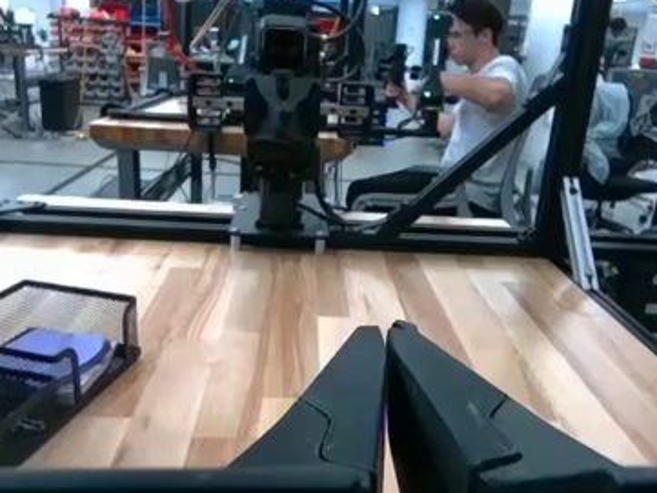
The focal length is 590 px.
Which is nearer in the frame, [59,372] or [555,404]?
[59,372]

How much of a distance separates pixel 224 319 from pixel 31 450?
215 mm

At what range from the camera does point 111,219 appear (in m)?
0.765

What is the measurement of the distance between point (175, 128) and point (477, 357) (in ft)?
4.478

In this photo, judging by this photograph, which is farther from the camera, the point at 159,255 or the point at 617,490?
the point at 159,255

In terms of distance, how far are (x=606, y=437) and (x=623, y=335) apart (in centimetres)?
18.6

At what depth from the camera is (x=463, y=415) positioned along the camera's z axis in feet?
0.228

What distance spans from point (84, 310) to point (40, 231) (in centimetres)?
32.8

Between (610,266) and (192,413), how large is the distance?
23.13 inches

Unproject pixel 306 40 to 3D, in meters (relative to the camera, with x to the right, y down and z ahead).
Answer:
(-0.021, -0.202, 0.582)

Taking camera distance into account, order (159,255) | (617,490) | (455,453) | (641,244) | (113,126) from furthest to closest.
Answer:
(113,126) > (641,244) > (159,255) > (455,453) > (617,490)

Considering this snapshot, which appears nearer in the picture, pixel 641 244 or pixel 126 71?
pixel 641 244

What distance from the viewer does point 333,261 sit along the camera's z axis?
0.707m

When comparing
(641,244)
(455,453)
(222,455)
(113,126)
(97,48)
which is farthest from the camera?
(97,48)

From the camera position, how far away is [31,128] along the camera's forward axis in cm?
517.1

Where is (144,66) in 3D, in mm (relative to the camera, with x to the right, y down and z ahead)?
(-1582, -1552, 5108)

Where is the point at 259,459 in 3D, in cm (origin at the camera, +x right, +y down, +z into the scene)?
(-0.7, 2.2, 6.0)

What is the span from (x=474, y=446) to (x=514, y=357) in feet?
1.562

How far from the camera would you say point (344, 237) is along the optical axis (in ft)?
2.477

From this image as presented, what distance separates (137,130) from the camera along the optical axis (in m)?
1.663

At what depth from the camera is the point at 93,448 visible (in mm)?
367

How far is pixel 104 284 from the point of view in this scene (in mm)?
605

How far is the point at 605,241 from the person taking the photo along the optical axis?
772mm
